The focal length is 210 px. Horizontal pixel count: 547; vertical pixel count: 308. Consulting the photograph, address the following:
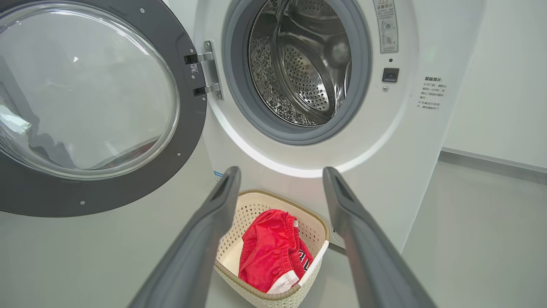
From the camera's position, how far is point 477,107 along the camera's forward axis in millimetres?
685

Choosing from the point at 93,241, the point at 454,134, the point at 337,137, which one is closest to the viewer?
the point at 337,137

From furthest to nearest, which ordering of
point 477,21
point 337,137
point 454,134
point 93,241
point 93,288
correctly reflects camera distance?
point 454,134, point 93,241, point 93,288, point 337,137, point 477,21

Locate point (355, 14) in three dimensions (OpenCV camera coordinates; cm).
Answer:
(11.7, -22.1, 28.9)

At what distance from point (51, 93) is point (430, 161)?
0.569 metres

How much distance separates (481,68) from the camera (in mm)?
625

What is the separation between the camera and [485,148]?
73.5 centimetres

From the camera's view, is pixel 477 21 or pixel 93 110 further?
pixel 93 110

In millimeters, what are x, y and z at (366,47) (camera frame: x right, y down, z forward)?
(138, -181, 304)

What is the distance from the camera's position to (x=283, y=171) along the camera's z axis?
0.503m

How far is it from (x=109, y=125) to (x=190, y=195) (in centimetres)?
49.6

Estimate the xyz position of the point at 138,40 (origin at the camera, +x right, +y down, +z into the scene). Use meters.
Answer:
(-0.216, -0.209, 0.329)

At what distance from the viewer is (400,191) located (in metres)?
0.373

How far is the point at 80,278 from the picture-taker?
54.5 cm

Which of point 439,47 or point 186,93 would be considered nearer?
point 439,47

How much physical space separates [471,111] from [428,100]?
645 mm

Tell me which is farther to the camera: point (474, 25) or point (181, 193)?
point (181, 193)

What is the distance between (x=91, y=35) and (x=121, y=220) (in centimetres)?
62.2

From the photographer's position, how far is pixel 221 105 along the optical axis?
52.6 cm

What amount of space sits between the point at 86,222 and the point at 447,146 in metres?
1.375

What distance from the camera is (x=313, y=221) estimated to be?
0.491 meters

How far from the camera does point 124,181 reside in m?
0.400

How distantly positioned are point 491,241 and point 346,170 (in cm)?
51.1
